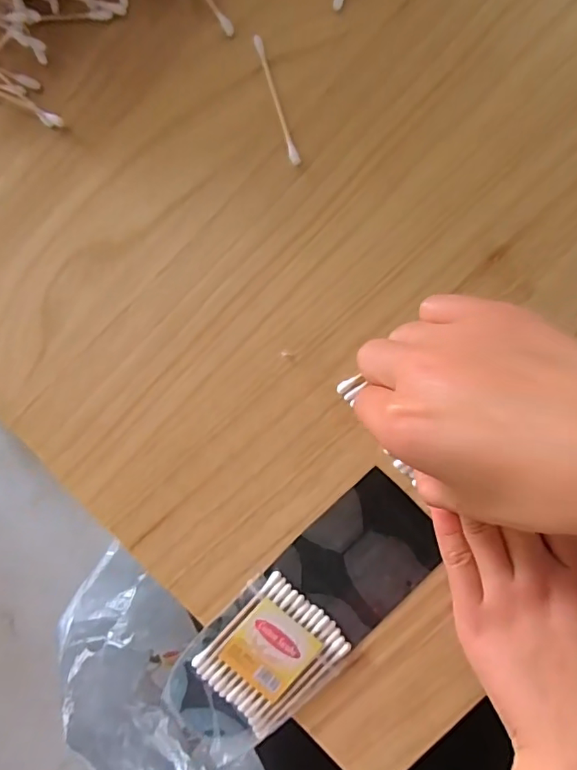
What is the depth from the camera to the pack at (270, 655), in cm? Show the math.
Edge pixels: (321, 608), (226, 703)
Physical span across the line of sight ≈ 7.3 cm
Span in pixels = √((321 - 226)² + (703 - 608)²) = 134 px
Focal length ≈ 500 px
Distance = focal length × physical span / span in pixels = 500 × 7.3 / 134 = 27.2 cm
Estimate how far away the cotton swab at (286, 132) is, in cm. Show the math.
Edge pixels: (255, 34), (297, 166)
Physical span across the line of sight ≈ 7.3 cm
Span in pixels = √((297 - 255)² + (166 - 34)²) = 139 px
Distance = focal length × physical span / span in pixels = 500 × 7.3 / 139 = 26.3 cm
